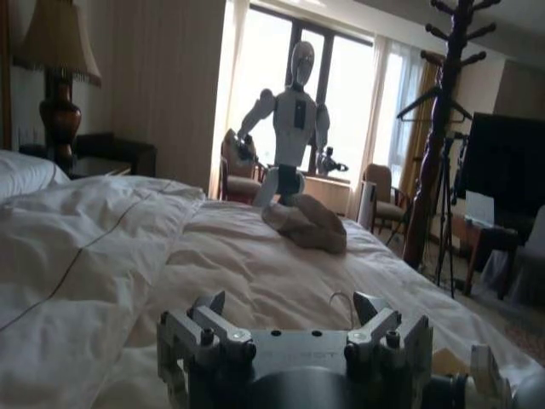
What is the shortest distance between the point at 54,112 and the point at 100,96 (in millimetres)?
1239

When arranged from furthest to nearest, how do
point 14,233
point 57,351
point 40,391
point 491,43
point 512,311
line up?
point 491,43 > point 512,311 > point 14,233 > point 57,351 > point 40,391

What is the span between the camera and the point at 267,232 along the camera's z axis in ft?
4.31

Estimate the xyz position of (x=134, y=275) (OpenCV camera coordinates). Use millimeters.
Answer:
(-345, 126, 671)

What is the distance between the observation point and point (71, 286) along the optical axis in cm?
57.5

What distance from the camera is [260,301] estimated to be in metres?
0.77

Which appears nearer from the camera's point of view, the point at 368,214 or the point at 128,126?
the point at 128,126

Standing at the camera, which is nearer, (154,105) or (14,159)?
(14,159)

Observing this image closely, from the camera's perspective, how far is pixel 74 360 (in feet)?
1.49

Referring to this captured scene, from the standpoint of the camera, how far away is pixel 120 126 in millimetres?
3062

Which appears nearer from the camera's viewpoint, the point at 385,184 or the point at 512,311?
the point at 512,311

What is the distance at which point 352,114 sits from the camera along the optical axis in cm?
480.7

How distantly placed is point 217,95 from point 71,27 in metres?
1.74

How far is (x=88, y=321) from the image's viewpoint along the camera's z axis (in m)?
0.51

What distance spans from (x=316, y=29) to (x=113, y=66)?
10.063 ft

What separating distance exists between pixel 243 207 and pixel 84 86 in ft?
6.25

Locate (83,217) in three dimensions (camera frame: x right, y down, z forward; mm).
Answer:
(-575, 24, 819)

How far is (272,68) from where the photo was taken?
446.8cm

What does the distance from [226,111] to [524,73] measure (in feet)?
14.63

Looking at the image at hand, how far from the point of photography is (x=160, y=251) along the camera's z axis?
836 millimetres

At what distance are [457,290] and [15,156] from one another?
378.1 cm

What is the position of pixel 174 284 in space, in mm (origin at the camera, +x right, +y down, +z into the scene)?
(-270, 153, 728)

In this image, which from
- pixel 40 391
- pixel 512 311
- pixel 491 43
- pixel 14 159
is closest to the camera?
pixel 40 391
